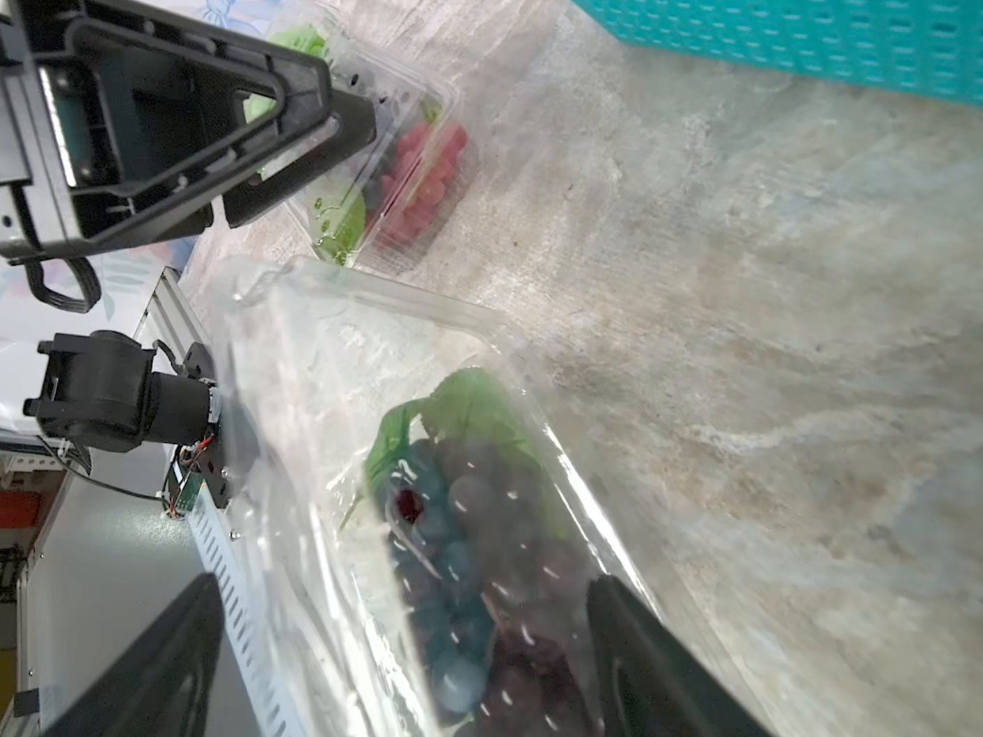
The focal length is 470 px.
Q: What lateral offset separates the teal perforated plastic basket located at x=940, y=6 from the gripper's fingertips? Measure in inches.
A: right by 6.1 inches
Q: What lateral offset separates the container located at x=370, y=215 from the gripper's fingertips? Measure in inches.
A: left by 1.7 inches
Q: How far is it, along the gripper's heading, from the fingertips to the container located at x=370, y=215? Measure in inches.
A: 10.9 inches
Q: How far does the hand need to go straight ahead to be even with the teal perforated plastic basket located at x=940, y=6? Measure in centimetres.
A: 10.7 centimetres
